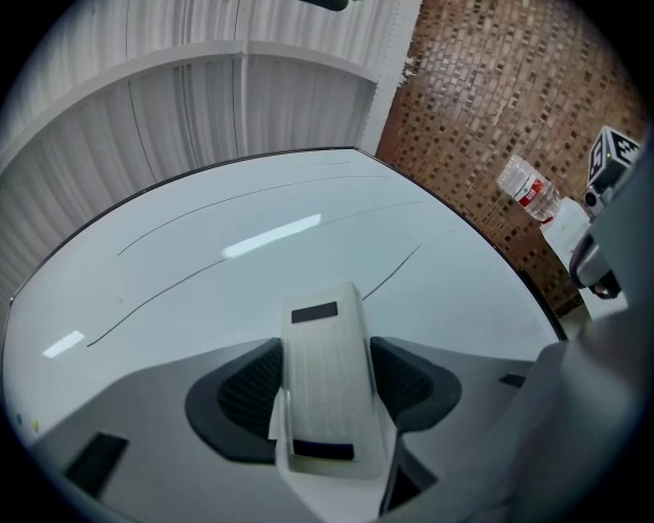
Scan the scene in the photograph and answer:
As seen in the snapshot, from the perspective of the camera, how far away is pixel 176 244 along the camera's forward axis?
0.550 feet

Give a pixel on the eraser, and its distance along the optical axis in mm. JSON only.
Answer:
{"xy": [324, 381], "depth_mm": 78}

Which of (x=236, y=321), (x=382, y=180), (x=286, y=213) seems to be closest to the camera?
(x=236, y=321)

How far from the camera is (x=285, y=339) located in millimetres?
99

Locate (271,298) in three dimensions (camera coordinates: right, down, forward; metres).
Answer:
(-0.055, 0.037, 0.153)

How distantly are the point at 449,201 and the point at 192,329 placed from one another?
188.0 centimetres

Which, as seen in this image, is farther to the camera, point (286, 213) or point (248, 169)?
point (248, 169)

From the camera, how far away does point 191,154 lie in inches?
37.75

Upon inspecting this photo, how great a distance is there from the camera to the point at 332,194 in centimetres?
27.9

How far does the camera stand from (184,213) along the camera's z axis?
0.20 metres

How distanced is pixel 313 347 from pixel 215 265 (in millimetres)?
147

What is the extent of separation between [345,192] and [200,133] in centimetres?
154.1

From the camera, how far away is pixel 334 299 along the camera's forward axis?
104 millimetres

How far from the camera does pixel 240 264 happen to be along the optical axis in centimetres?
16.9

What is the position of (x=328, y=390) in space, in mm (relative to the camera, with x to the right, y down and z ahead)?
(1, 71, 75)

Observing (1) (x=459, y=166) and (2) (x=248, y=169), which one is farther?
(1) (x=459, y=166)

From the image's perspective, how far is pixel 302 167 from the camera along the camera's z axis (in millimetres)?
333

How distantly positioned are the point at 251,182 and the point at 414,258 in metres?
0.31

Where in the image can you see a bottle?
[528,191]
